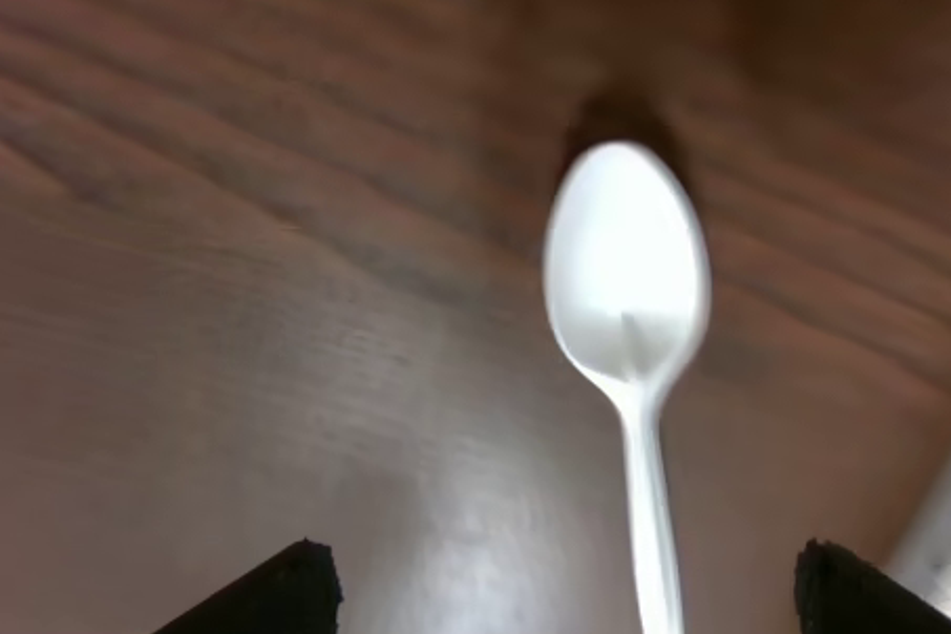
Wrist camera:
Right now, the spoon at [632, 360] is 8.5 cm from the gripper tips.
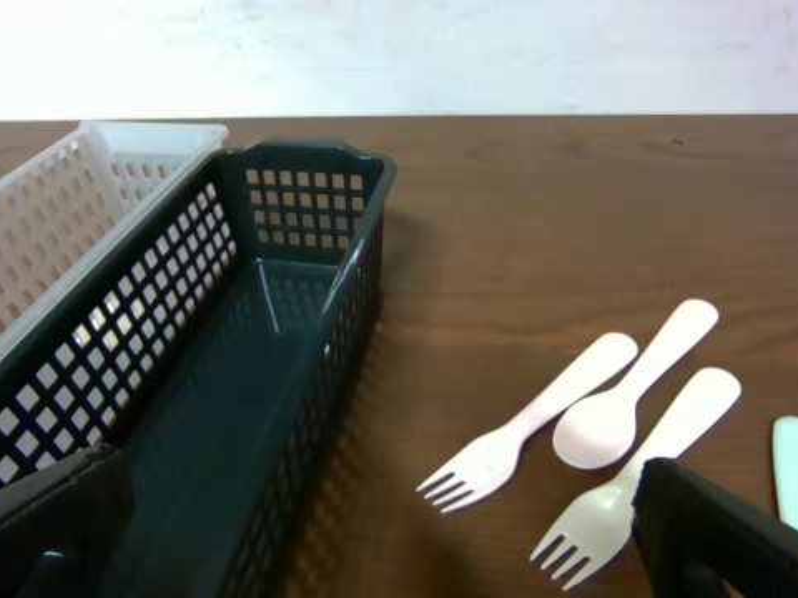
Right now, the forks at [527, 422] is 19.9 cm from the gripper tips.
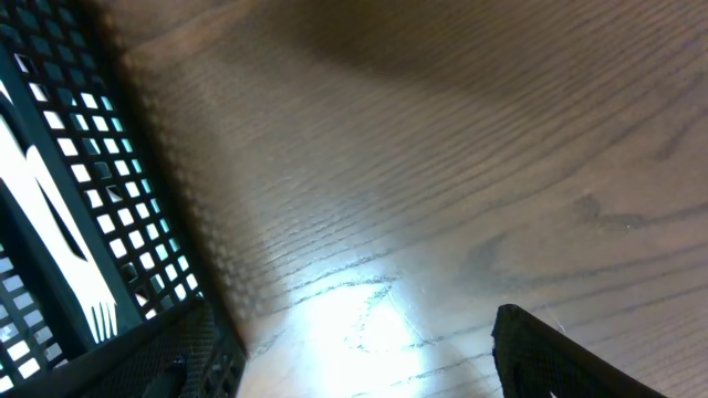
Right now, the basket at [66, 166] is 12.9 cm from the gripper tips.
